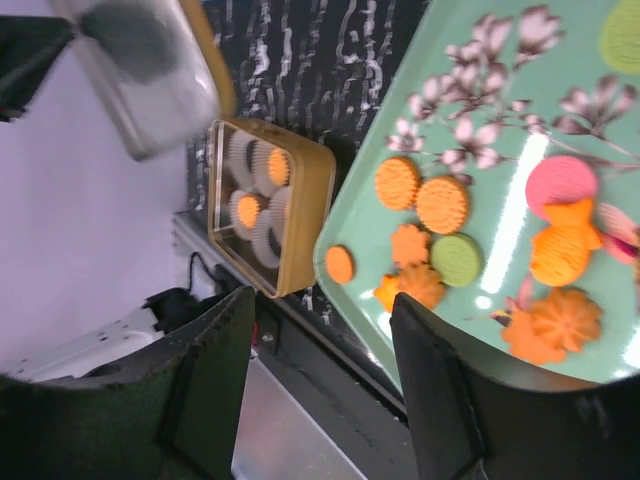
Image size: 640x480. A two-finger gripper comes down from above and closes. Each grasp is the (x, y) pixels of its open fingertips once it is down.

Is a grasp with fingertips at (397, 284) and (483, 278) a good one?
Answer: No

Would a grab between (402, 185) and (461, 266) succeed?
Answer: No

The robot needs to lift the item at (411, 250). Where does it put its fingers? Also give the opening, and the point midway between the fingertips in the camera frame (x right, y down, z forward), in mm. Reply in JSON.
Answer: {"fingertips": [[391, 225], [478, 223]], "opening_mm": 90, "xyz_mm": [93, -17, 342]}

